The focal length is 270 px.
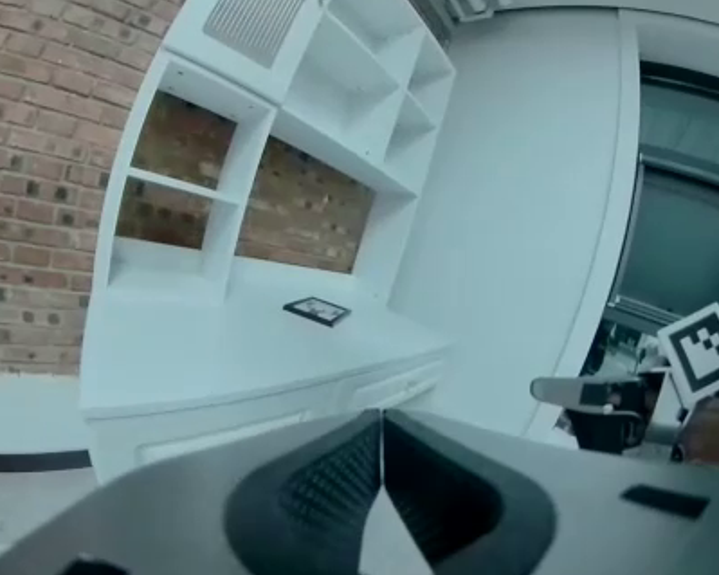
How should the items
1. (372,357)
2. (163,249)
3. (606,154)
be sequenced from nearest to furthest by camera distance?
(372,357), (163,249), (606,154)

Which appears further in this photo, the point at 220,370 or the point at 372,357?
the point at 372,357

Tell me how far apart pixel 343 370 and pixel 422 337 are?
0.437 meters

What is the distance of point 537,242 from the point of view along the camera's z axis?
1051mm

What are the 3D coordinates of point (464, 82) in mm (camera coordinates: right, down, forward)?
(593, -1207, 1287)

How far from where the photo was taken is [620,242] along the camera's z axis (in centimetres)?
82.8

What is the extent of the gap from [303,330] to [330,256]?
2.319 feet

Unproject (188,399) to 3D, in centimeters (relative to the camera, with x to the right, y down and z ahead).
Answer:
(-21.1, 13.7, 29.8)

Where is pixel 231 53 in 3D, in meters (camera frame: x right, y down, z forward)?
(-0.285, -0.497, 0.449)

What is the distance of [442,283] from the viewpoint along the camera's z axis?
52.01 inches

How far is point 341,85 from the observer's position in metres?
0.921

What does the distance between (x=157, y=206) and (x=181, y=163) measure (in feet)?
0.492

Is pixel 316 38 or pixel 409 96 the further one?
pixel 409 96

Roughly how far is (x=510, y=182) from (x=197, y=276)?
4.388 ft

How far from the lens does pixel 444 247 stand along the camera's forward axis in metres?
1.325

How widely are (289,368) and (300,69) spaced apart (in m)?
0.961

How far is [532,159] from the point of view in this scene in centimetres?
106.5

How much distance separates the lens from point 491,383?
1.143 meters

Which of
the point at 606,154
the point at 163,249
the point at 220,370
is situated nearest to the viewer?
the point at 220,370

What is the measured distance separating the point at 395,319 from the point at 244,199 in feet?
2.186

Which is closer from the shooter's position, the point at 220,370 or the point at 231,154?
the point at 220,370

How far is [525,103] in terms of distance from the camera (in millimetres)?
1078

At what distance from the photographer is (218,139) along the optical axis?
2.551 ft
